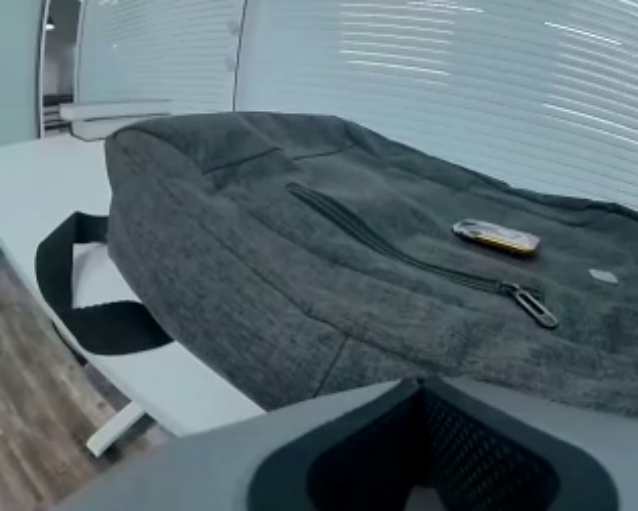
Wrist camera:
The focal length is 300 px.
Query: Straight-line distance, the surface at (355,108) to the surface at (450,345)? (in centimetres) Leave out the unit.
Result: 66.5
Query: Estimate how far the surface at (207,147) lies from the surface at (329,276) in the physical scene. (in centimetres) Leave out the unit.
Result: 12.3
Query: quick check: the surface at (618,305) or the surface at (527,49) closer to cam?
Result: surface at (618,305)
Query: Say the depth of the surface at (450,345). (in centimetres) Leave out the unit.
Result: 11.4
